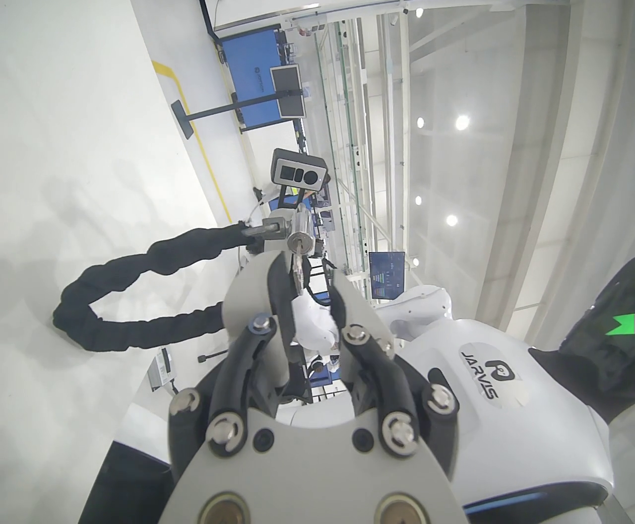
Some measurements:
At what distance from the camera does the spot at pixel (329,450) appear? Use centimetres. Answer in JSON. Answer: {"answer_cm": 6}
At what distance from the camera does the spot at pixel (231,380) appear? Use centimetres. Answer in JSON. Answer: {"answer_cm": 7}
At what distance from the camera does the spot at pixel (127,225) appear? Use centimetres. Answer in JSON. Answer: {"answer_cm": 34}
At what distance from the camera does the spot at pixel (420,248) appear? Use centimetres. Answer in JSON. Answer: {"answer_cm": 541}
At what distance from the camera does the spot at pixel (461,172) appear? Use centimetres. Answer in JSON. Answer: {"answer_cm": 391}
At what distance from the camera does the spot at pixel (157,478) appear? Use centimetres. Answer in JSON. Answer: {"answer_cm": 59}
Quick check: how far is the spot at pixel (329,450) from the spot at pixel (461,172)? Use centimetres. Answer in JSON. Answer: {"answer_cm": 492}
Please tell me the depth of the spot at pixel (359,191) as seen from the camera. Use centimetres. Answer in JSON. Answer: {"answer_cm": 549}
